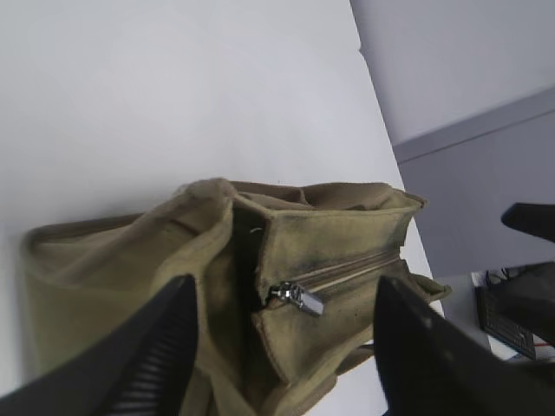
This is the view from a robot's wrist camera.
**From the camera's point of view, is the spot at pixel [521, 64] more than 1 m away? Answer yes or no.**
no

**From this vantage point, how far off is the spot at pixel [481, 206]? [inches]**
38.6 in

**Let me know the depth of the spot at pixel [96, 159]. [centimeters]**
27.6 cm

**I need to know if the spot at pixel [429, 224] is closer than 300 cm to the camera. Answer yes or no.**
yes

